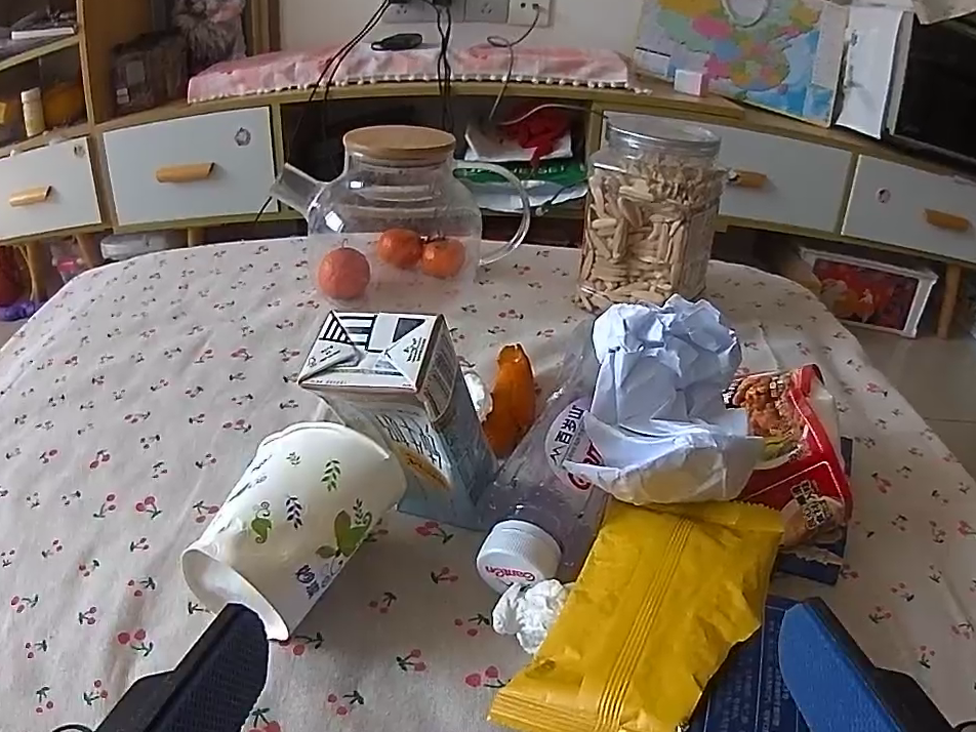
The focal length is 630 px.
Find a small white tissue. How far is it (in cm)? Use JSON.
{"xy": [664, 434], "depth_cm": 23.3}
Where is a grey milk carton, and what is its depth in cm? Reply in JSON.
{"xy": [384, 369], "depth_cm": 21.1}
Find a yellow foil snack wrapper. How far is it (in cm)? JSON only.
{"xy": [669, 591], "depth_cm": 21.1}
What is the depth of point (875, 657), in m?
0.242
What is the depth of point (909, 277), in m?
1.130
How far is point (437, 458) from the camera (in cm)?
24.6
